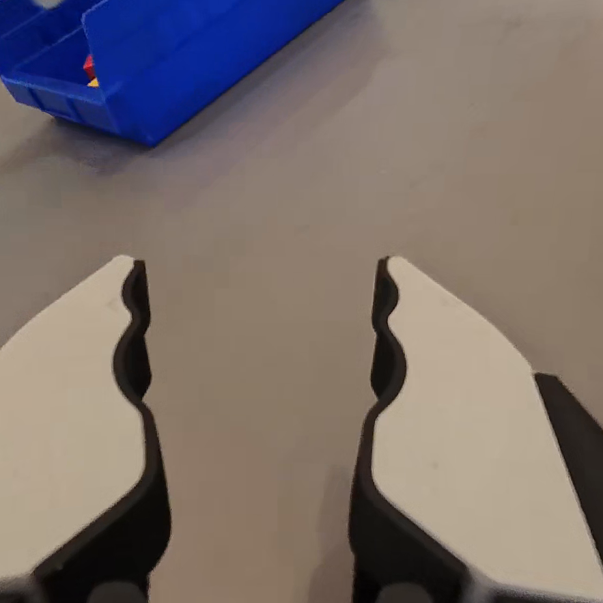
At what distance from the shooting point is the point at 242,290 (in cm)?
27.6

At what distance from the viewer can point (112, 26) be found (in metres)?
0.348

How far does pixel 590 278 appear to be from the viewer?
222 mm

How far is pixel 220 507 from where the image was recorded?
7.81 inches

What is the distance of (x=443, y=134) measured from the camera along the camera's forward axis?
1.040 ft

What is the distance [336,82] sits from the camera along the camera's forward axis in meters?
0.398

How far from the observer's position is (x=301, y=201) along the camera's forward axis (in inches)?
12.29

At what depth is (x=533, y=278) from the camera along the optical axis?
23.0 cm

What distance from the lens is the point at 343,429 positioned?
0.206m
